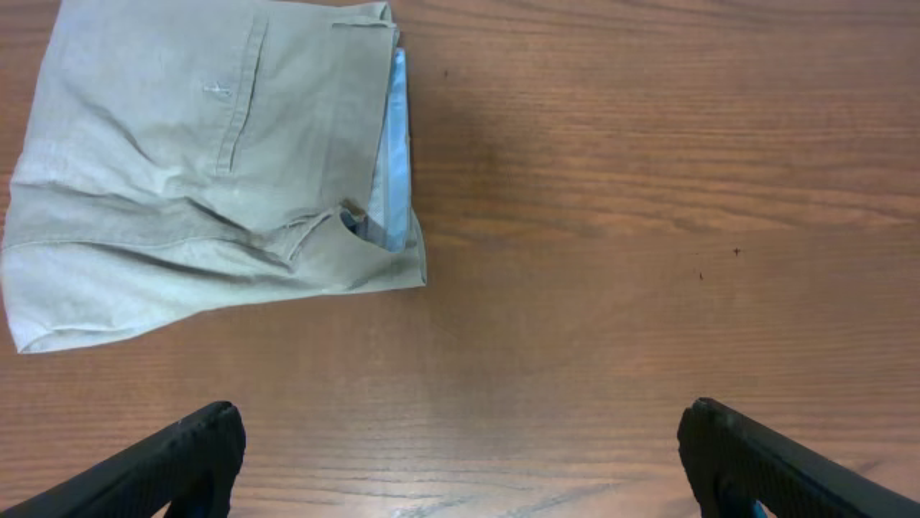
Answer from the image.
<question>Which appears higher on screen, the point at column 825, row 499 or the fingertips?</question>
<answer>The fingertips.</answer>
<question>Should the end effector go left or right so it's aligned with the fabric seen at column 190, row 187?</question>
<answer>Left.</answer>
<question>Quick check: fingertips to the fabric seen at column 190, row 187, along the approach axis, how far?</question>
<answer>10.2 in.</answer>
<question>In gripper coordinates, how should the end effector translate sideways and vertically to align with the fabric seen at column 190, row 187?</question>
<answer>Left 8.0 in and down 1.2 in.</answer>
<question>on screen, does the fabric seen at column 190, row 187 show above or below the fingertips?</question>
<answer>Above.</answer>
